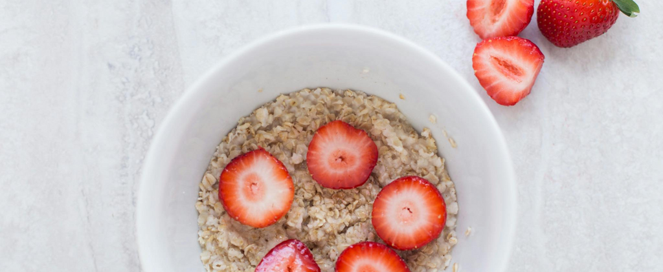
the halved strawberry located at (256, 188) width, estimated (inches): 1.2
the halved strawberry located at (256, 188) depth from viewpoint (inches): 12.7
